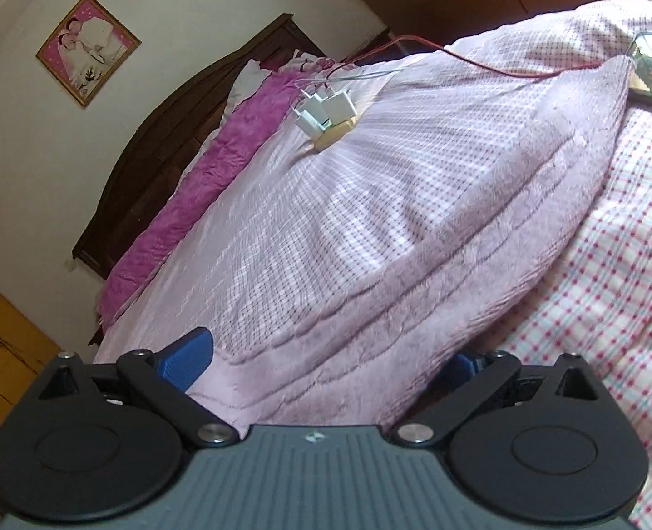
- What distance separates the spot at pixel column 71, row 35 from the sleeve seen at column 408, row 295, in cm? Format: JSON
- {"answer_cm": 261.2}
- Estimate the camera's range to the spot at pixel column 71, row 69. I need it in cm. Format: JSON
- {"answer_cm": 148.3}
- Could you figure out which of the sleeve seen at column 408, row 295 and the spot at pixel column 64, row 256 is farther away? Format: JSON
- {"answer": "spot at pixel column 64, row 256"}
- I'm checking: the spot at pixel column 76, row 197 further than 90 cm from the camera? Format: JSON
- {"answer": true}
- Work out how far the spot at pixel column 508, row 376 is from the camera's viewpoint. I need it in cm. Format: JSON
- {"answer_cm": 7.5}
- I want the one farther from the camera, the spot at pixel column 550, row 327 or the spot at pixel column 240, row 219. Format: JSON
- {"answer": "spot at pixel column 240, row 219"}
